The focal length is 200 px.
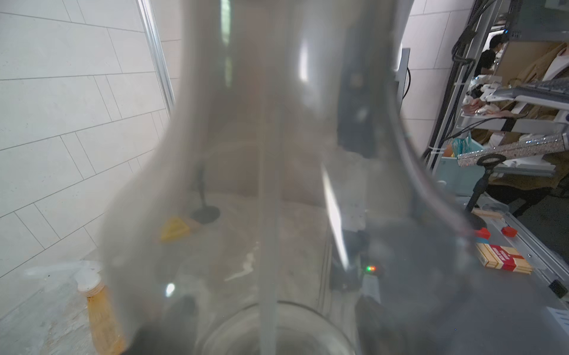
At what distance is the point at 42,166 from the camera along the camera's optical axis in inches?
20.28

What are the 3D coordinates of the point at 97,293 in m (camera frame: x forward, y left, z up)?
(0.331, 0.298, -0.168)

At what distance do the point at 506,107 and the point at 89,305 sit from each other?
3.311 feet

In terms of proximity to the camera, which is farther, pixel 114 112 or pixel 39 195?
pixel 114 112

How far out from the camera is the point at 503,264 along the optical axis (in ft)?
1.630

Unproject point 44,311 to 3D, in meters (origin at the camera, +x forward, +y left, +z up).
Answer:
(0.459, 0.537, -0.273)

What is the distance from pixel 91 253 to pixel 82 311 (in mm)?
229

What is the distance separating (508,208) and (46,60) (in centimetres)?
142.5

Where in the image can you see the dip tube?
(267, 215)

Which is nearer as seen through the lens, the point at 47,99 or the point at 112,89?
the point at 47,99

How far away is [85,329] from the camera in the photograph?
0.424m

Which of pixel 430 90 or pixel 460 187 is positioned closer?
pixel 430 90

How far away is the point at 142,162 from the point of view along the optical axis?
76.7 centimetres

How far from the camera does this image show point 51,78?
0.509m

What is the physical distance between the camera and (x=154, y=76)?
2.508 feet

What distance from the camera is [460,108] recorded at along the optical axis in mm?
541

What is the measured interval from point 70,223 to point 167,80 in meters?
0.577

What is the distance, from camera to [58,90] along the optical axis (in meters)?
0.525
